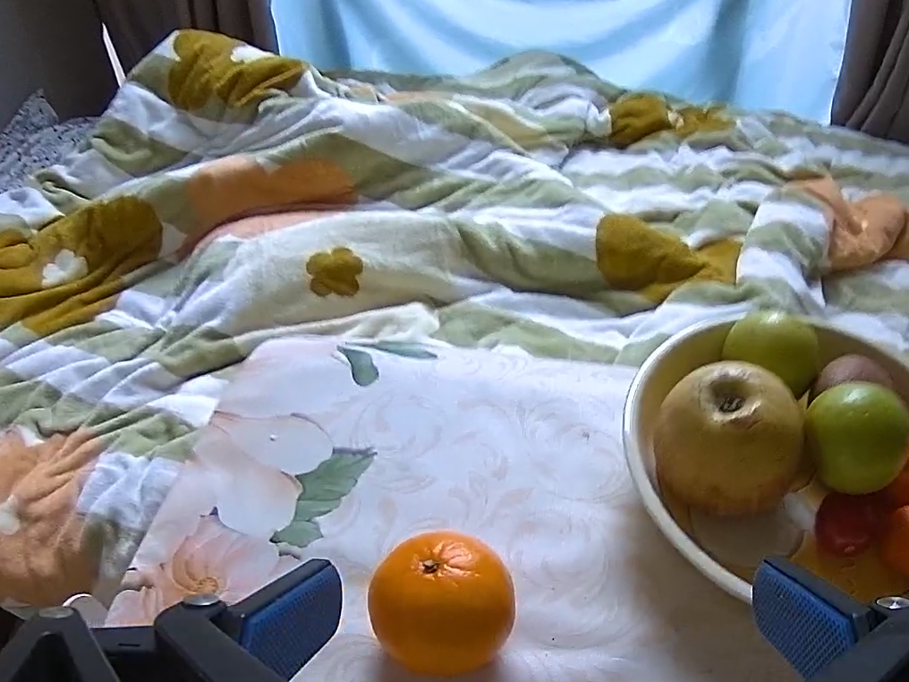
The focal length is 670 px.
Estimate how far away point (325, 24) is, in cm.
132.1
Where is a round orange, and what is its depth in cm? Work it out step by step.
Location: (438, 594)
Opposite edges: (368, 603), (514, 603)
Size in pixels = 514 − 368 = 146 px
True size ≈ 5.6 cm
Distance from the camera = focal length × true size / size in pixels = 670 × 5.6 / 146 = 25.7 cm
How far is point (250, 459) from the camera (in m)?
0.331
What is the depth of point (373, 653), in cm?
26.2
